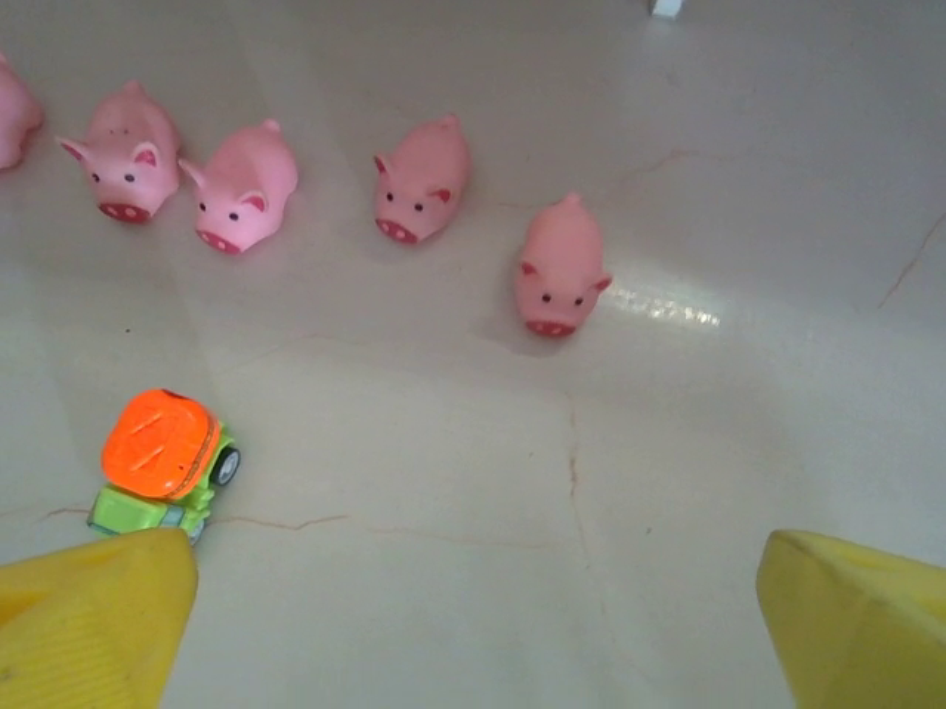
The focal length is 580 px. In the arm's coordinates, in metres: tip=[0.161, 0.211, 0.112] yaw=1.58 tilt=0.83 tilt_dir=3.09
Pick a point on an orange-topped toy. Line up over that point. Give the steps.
Orange-topped toy: at (169, 449)
Where the gripper would land: (455, 566)
Gap right in the picture ≈ -0.082 m
Gap up in the picture ≈ 0.030 m
Picture right, in the arm's axes = (cos(yaw), sin(yaw)) = (cos(1.58), sin(1.58)) = (-0.009, 1.000)
Picture up, in the arm's axes = (-sin(yaw), cos(yaw)) = (-1.000, -0.009)
Move = gap right · picture right + gap up · picture up = -0.082 · (-0.009, 1.000) + 0.030 · (-1.000, -0.009) = (-0.029, -0.082) m
New position = tip + move = (0.161, 0.211) + (-0.029, -0.082) = (0.132, 0.129) m
Length of the move = √((-0.029)² + (-0.082)²) = 0.087 m
Already lined up (within 0.02 m)? 0.087 ≥ 0.02, so no
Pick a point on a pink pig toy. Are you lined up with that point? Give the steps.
Pink pig toy: at (422, 177)
Where the gripper would land: (455, 566)
Gap right in the picture ≈ -0.016 m
Gap up in the picture ≈ 0.130 m
Picture right, in the arm's axes = (cos(yaw), sin(yaw)) = (cos(1.58), sin(1.58)) = (-0.009, 1.000)
Picture up, in the arm's axes = (-sin(yaw), cos(yaw)) = (-1.000, -0.009)
Move = gap right · picture right + gap up · picture up = -0.016 · (-0.009, 1.000) + 0.130 · (-1.000, -0.009) = (-0.130, -0.017) m
New position = tip + move = (0.161, 0.211) + (-0.130, -0.017) = (0.031, 0.194) m
Length of the move = √((-0.130)² + (-0.017)²) = 0.131 m
Lined up (within 0.02 m)? 0.131 ≥ 0.02, so no
